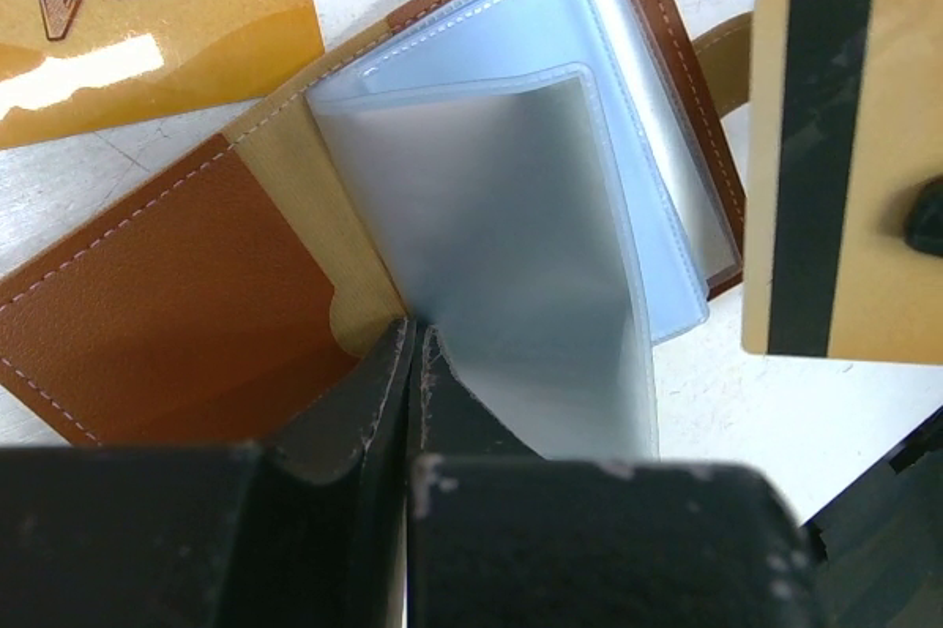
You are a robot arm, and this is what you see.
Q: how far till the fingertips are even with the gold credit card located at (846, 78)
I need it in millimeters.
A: 15 mm forward.
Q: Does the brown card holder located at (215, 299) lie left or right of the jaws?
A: Left!
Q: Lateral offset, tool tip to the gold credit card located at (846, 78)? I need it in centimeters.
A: Something like 7.8 cm right.
